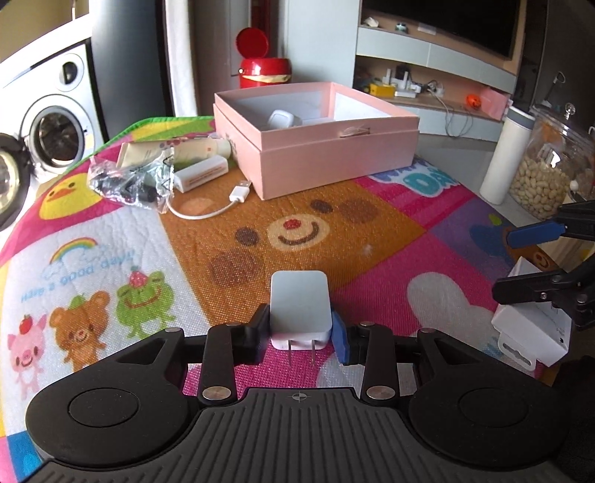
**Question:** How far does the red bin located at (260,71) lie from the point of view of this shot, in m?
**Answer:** The red bin located at (260,71) sits about 1.055 meters away.

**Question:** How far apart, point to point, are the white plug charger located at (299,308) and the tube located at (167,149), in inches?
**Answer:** Somewhere around 8.4 inches.

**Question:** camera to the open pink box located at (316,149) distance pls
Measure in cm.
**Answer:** That's 24.7 centimeters.

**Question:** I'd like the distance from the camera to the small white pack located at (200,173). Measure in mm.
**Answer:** Close to 273 millimeters.

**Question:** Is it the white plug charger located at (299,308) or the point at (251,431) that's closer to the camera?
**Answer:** The point at (251,431), I think.

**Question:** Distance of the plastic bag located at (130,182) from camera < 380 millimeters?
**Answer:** Yes

